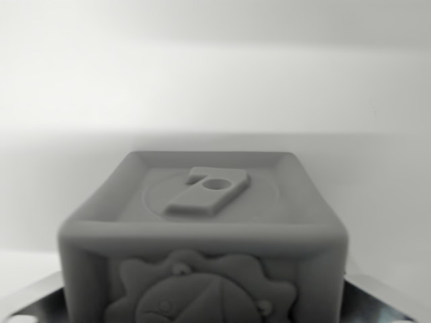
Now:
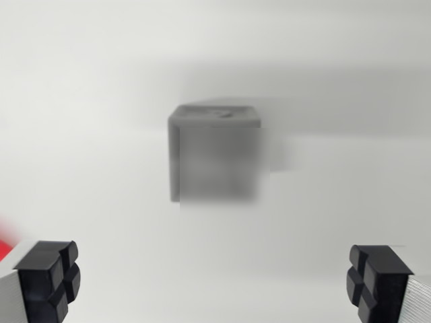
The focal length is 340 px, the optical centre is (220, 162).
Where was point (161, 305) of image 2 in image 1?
out of view
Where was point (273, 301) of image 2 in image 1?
out of view
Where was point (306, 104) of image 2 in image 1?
[411, 149]
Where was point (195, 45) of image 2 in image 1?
[164, 17]
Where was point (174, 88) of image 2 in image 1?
[119, 115]
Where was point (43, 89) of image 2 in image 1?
out of view
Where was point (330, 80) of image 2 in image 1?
out of view
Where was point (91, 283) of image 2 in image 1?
out of view
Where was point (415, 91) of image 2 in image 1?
out of view
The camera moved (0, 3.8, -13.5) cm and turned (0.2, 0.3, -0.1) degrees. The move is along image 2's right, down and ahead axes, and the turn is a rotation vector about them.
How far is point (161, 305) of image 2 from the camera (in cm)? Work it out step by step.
Same point in image 1: out of view, so can't triangulate
Depth by eye ≈ 29.6 cm
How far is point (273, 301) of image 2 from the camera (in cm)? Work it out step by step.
Same point in image 1: out of view, so can't triangulate
Depth by eye ≈ 29.6 cm
